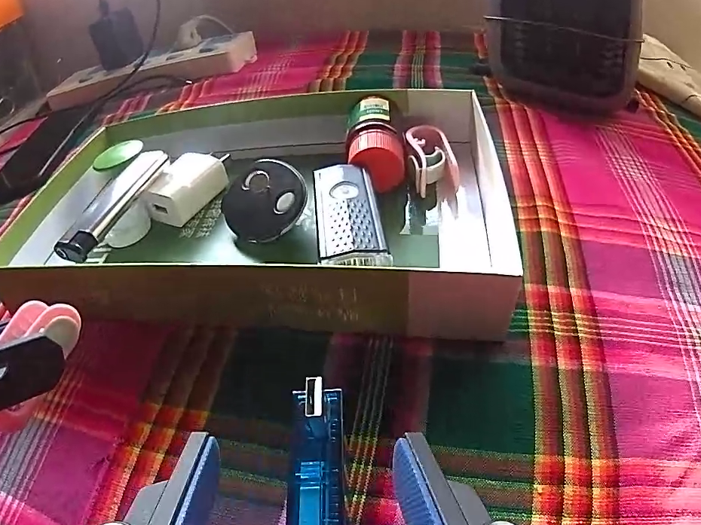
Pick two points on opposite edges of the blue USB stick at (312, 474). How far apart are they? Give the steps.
True size ≈ 1.5 cm
Endpoints: (289, 474), (344, 474)
Size in the image = 344 - 289 = 55 px
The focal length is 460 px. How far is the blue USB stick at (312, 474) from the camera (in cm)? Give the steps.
Depth = focal length * true size / size in the image = 460 * 1.5 / 55 = 12.5 cm
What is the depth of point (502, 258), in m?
0.159
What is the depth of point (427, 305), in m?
0.154
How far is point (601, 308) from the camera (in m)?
0.162
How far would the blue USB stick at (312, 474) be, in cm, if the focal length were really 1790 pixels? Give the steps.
Depth = focal length * true size / size in the image = 1790 * 1.5 / 55 = 48.8 cm
